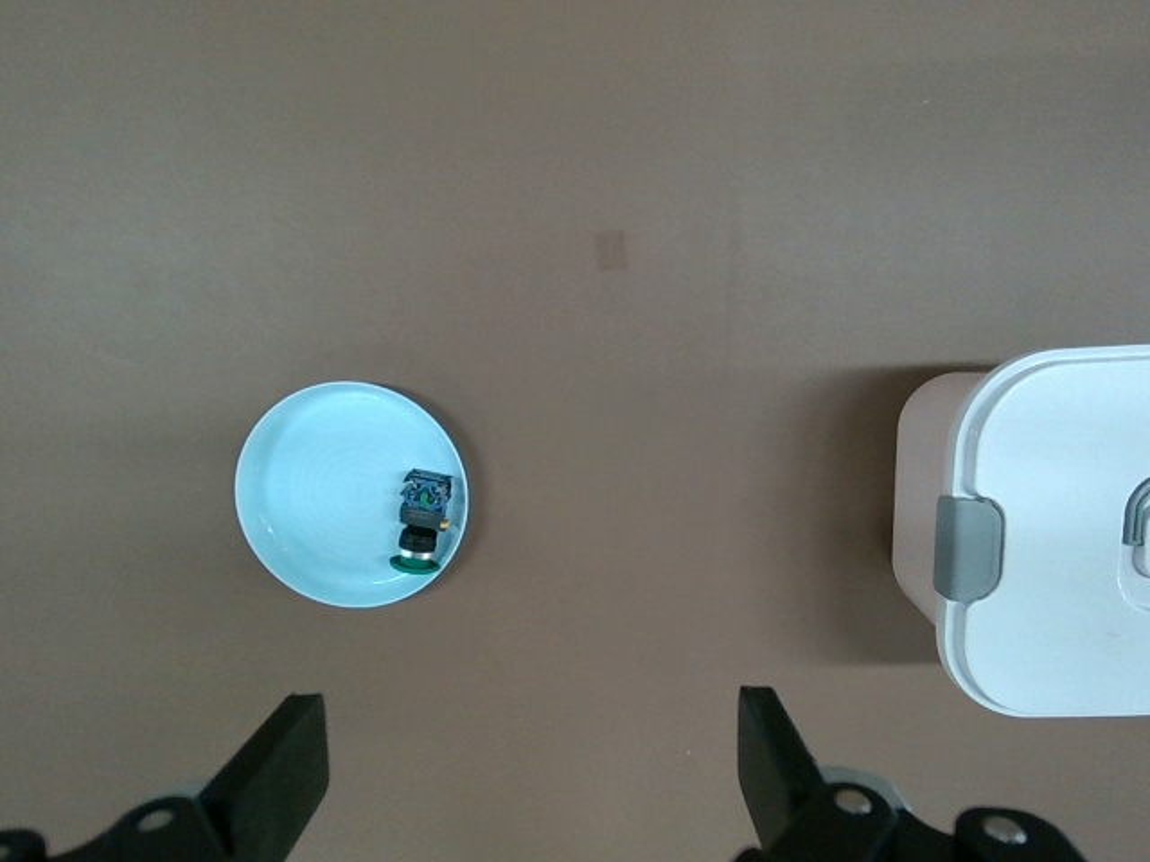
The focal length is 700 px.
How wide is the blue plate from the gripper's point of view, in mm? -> 186
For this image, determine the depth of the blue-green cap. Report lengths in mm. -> 550
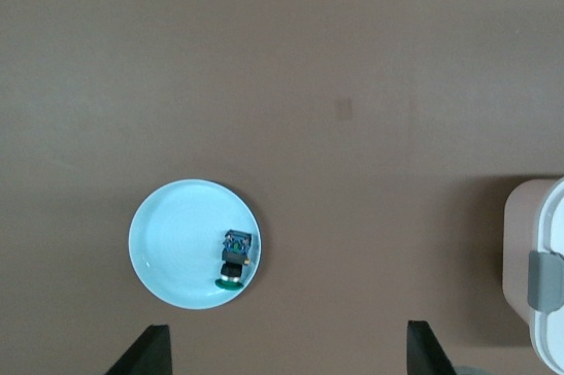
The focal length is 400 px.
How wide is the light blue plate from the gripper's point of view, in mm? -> 185
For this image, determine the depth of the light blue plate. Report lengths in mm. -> 574
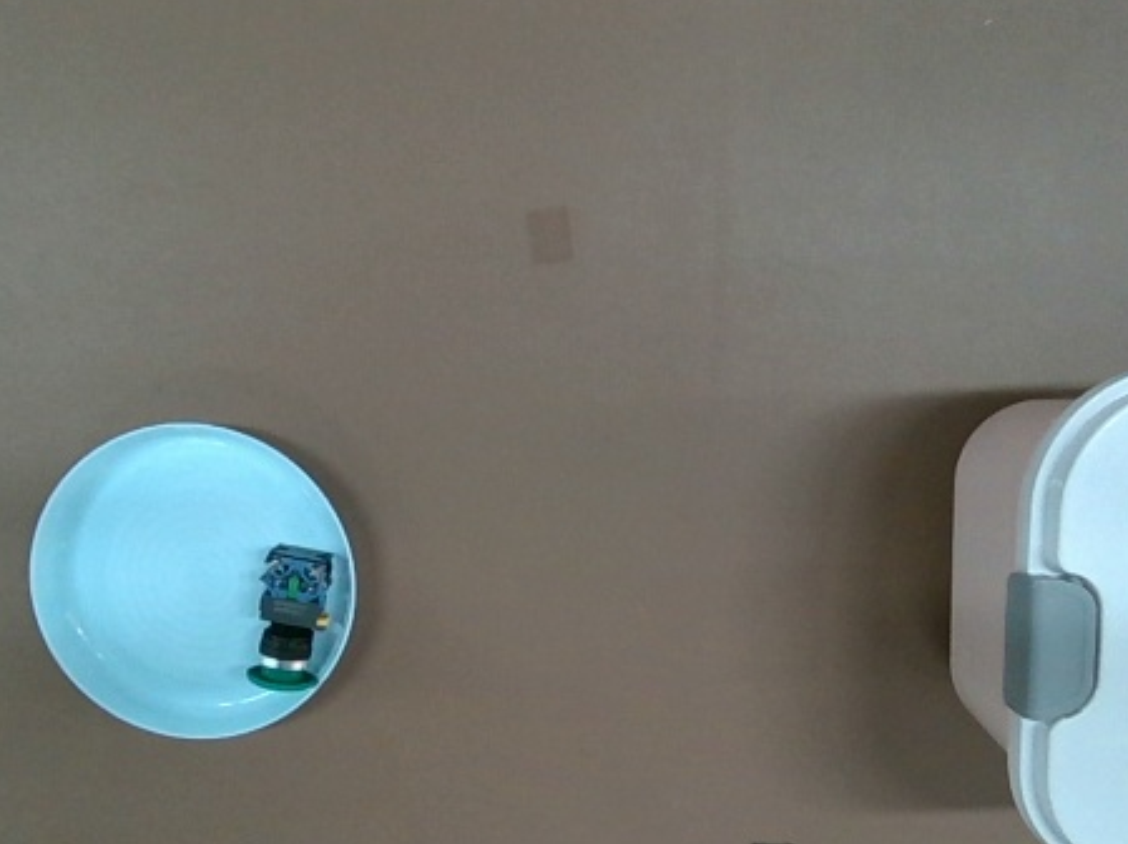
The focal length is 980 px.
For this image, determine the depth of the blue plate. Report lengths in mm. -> 570
